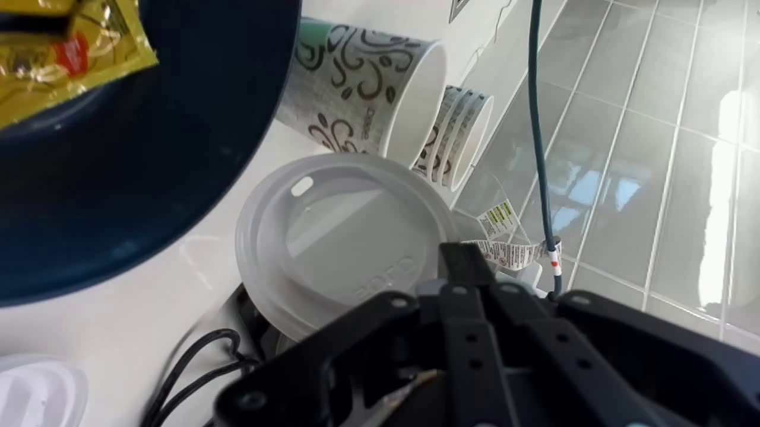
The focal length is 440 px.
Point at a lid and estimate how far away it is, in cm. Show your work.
Position in the image: (344, 223)
Edges: (241, 273), (434, 192)
Apparent size = sqrt((434 - 241)^2 + (273 - 192)^2) = 209 px
True size: about 8.5 cm
Distance = focal length * true size / apparent size = 440 * 8.5 / 209 = 17.9 cm
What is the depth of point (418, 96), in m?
0.285
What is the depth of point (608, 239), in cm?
67.7
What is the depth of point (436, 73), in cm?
26.9
